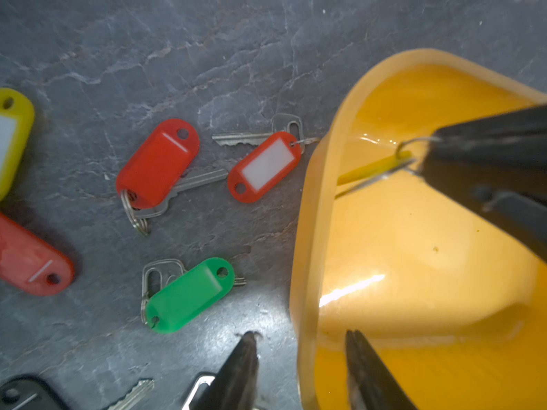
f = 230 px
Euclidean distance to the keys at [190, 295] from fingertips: 3 in
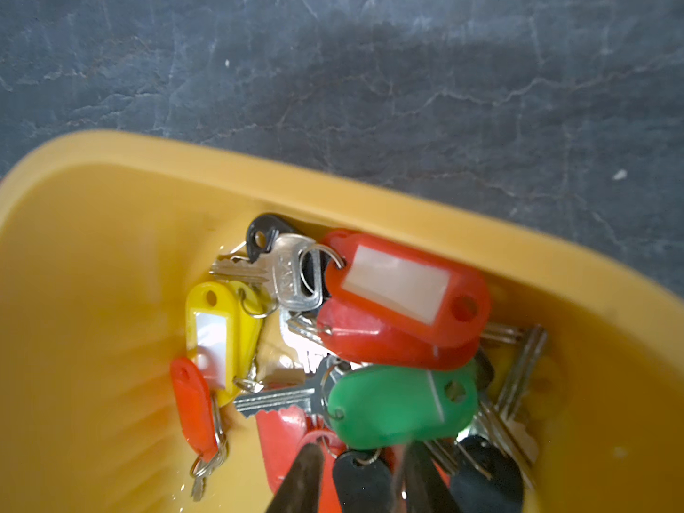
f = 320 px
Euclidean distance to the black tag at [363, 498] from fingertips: 1 in
